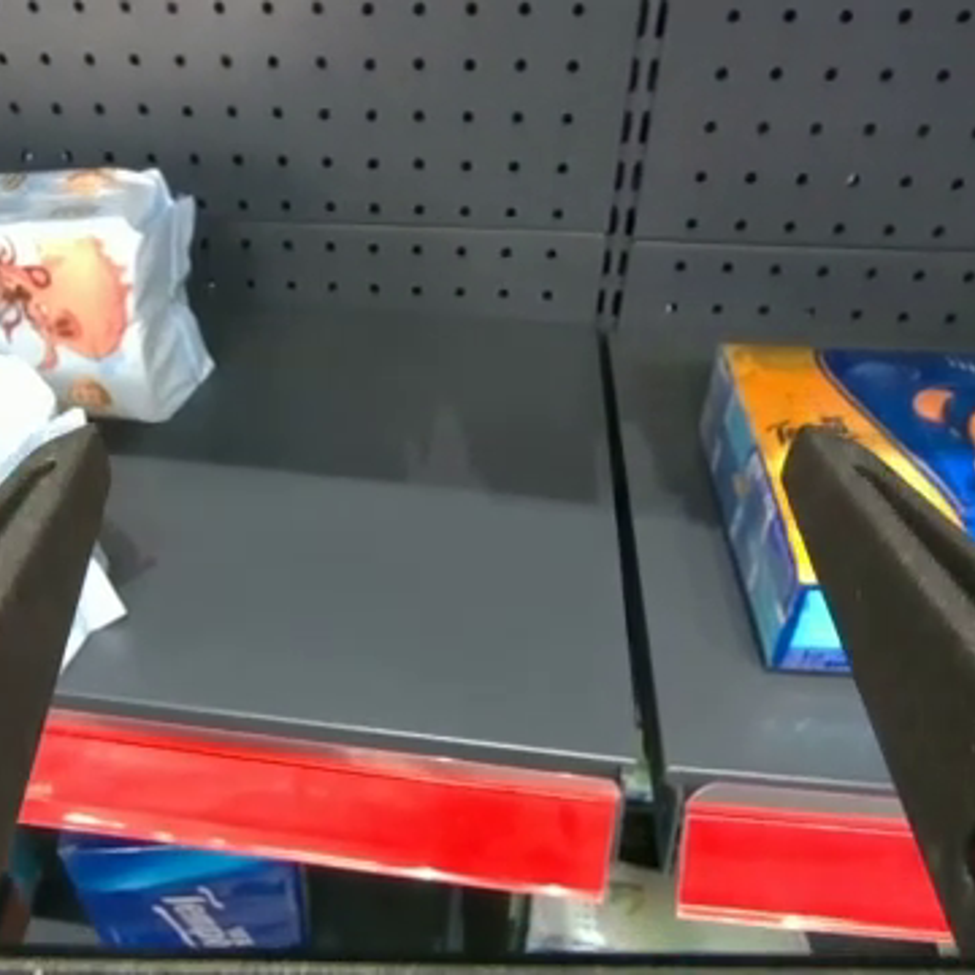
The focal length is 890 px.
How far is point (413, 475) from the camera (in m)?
0.41
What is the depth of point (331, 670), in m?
0.32
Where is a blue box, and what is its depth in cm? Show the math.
Location: (174, 897)
Edges: (77, 888), (300, 912)
Size in pixels = √((300 − 77)² + (912 − 888)²) = 224 px
Physical size ≈ 14.9 cm
Distance from the camera = focal length × physical size ÷ size in pixels = 890 × 14.9 ÷ 224 = 59.2 cm
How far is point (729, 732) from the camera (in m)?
0.30
